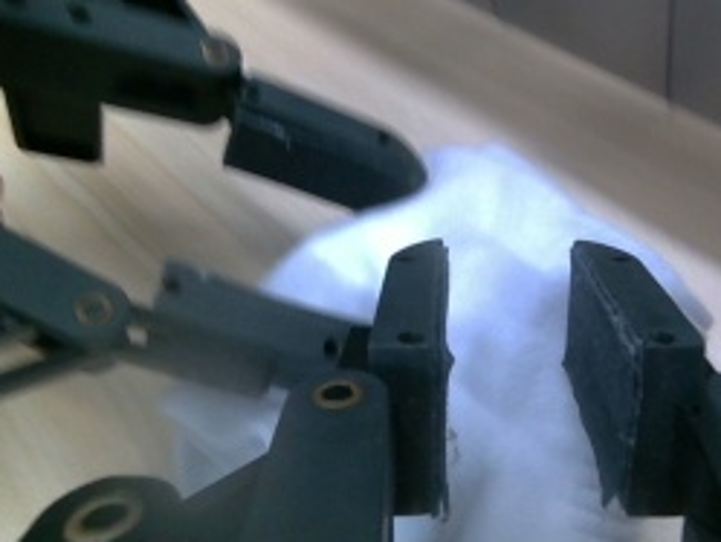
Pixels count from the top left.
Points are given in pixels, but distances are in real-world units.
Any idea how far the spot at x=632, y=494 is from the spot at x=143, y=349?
7.7 centimetres
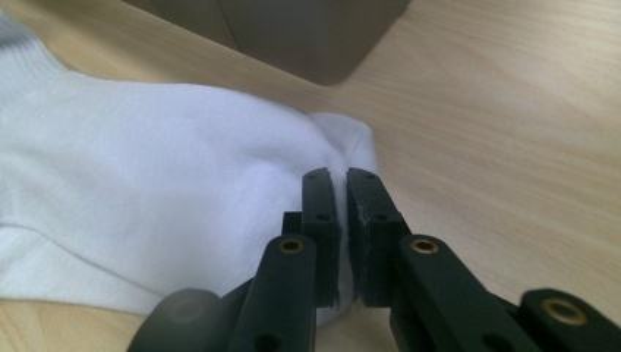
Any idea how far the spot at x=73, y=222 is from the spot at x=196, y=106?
6.0 centimetres
